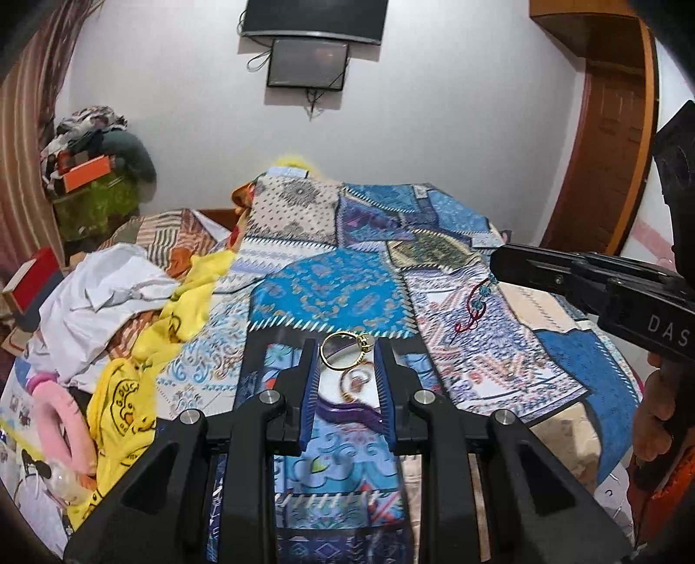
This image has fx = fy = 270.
**Question:** Estimate the camera's range to the surface at 162,411. Give it in meters.
**Answer:** 0.232

**Question:** Estimate the camera's range to the surface at 466,154. Give it in meters.
**Answer:** 1.486

**Question:** Estimate the camera's range to the surface at 163,180. Give it in meters.
**Answer:** 1.259

**Question:** Estimate the camera's range to the surface at 421,268. Give it in meters.
**Answer:** 0.459

**Question:** Estimate the camera's range to the surface at 402,318. Give it in meters.
**Answer:** 0.361

**Question:** Estimate the camera's range to the surface at 332,284. Give it in meters.
**Answer:** 0.392

